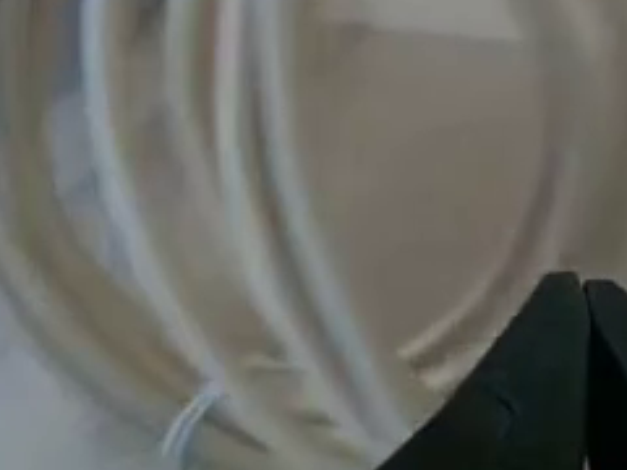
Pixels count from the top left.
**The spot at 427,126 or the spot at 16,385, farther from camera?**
The spot at 16,385 is more distant.

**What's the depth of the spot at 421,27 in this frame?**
Its depth is about 0.202 meters.

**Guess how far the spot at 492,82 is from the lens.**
Roughly 0.194 meters from the viewpoint.

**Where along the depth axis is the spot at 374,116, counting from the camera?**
0.205 meters.

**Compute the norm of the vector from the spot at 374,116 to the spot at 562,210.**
That's roughly 0.052 meters.

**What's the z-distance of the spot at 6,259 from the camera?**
The camera is 0.182 meters from the spot at 6,259.

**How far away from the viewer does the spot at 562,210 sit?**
Roughly 0.183 meters.

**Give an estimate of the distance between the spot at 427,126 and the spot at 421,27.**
Approximately 0.025 meters.

